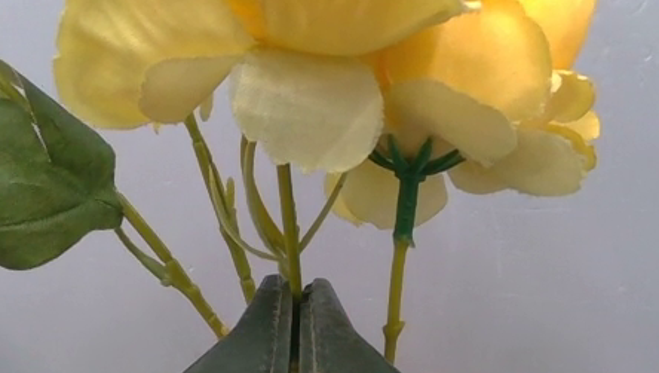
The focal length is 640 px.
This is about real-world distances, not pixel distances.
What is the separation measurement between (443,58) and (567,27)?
0.028 meters

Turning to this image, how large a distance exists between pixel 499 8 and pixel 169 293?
654 mm

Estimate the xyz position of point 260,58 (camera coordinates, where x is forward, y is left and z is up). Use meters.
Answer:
(0.085, 0.009, 0.017)

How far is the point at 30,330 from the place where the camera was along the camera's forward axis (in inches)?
30.67

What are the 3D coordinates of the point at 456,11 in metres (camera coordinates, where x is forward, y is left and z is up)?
(0.079, -0.015, 0.021)

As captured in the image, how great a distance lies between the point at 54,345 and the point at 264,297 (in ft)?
2.469

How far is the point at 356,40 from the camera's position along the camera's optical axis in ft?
0.270

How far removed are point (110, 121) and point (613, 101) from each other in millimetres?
491

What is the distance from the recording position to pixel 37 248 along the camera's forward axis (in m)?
0.145

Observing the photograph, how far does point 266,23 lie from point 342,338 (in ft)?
0.166

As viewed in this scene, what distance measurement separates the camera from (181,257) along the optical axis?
2.211 feet

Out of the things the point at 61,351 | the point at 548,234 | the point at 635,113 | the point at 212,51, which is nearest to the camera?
the point at 212,51

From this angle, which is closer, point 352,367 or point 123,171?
point 352,367

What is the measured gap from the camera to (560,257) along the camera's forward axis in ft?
1.870

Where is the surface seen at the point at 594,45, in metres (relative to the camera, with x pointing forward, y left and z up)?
(0.496, -0.200, 0.106)

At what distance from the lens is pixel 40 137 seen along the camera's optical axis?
147 millimetres

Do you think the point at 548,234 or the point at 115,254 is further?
the point at 115,254

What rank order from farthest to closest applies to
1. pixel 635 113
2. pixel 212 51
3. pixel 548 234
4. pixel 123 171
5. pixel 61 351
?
pixel 61 351
pixel 123 171
pixel 548 234
pixel 635 113
pixel 212 51

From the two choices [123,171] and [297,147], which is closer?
[297,147]

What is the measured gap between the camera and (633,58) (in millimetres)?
493

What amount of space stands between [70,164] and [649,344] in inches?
22.63

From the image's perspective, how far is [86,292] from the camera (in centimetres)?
72.8

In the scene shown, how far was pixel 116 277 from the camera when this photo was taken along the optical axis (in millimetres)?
707
